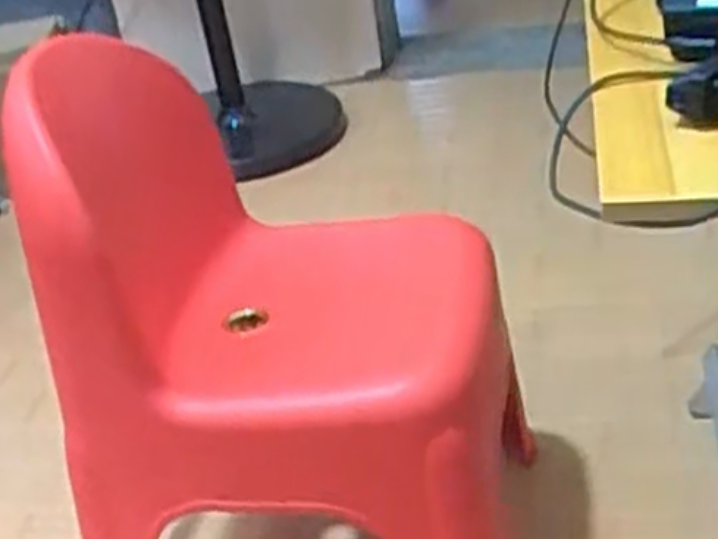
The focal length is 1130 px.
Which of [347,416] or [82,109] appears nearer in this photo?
[347,416]

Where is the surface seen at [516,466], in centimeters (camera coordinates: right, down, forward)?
(18.2, 22.8, 129.1)

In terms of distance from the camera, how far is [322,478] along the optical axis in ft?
3.004

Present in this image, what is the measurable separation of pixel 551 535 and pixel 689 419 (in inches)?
11.29

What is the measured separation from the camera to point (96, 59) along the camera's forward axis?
1.096 meters

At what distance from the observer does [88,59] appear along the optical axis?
3.598 feet

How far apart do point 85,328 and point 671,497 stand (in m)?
0.706

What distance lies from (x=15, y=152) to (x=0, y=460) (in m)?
0.598

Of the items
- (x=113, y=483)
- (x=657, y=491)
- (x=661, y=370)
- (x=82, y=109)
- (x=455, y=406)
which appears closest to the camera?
(x=455, y=406)

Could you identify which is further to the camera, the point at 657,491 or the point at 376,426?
the point at 657,491

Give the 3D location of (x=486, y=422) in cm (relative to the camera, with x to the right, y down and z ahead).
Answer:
(14.6, 17.4, 127.6)

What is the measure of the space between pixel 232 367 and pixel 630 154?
600 mm

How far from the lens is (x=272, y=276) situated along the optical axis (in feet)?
4.009

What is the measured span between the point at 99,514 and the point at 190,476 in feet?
0.398

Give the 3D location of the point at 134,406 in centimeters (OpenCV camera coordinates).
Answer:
(-18.8, 11.5, 94.0)

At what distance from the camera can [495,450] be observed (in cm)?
129.1

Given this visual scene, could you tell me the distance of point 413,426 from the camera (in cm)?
87.8

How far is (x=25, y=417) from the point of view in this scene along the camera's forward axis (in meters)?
1.432

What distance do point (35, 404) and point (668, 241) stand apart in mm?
868

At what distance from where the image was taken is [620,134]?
2.810 ft

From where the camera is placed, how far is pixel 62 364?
95.5 cm

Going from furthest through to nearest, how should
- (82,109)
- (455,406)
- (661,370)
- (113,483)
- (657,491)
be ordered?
1. (661,370)
2. (657,491)
3. (82,109)
4. (113,483)
5. (455,406)

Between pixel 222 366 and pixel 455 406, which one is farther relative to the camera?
pixel 222 366
